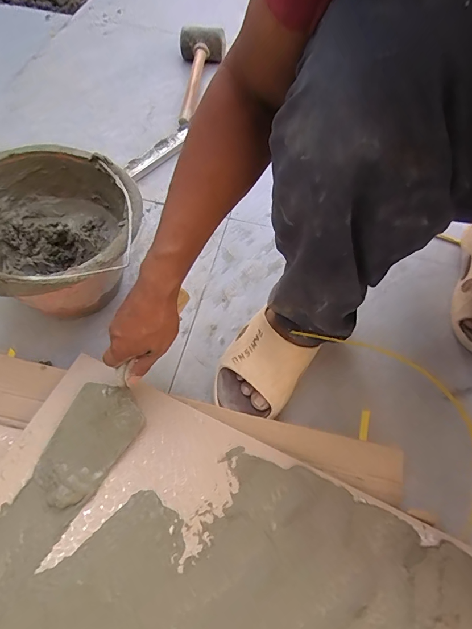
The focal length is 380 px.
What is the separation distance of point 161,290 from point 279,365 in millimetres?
190

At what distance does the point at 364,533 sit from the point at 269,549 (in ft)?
0.367

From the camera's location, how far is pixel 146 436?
1.561 feet

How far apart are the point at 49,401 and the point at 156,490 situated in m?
0.183

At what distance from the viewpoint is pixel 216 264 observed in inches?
25.62

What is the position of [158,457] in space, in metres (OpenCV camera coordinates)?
(-0.095, 0.177, 0.468)

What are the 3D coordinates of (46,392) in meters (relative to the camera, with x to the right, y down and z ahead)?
(-0.258, 0.107, 0.517)

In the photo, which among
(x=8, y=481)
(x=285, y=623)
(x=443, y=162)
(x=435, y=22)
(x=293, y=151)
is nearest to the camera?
(x=435, y=22)

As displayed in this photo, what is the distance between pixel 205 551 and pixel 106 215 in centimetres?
47.1

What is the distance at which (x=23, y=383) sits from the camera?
518mm

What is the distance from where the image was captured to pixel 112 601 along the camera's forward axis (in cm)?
39.4

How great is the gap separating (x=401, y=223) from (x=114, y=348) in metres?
0.318

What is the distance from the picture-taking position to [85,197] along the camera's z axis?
1.924 ft

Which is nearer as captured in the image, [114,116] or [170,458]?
[170,458]

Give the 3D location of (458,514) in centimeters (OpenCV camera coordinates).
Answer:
(27.6, 24.8, 46.9)

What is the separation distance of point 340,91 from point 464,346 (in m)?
0.495

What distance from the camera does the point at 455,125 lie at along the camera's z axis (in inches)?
8.26

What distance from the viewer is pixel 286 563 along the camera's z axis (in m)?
0.414

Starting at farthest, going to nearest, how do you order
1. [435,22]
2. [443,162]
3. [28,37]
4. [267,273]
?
[28,37] > [267,273] > [443,162] > [435,22]

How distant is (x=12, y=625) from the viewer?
38.4cm

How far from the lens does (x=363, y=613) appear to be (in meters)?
0.399

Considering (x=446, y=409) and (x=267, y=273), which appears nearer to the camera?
(x=446, y=409)

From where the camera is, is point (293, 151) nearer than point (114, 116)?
Yes
